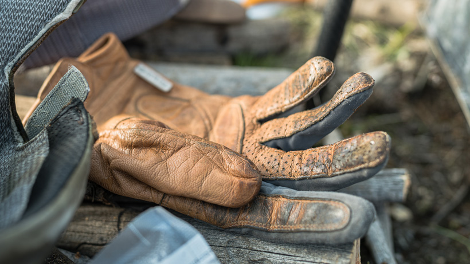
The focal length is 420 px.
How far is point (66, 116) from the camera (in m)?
0.19
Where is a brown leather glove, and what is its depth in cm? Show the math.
Location: (242, 117)
Opposite edges: (53, 71), (388, 151)
Span in the image = √((388 − 53)² + (151 − 71)²) = 344 px
True span ≈ 21.0 cm
Distance from the camera = focal length × true span ÷ span in the image = 420 × 21.0 ÷ 344 = 25.6 cm
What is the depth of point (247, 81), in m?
0.37
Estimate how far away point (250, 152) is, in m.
0.25
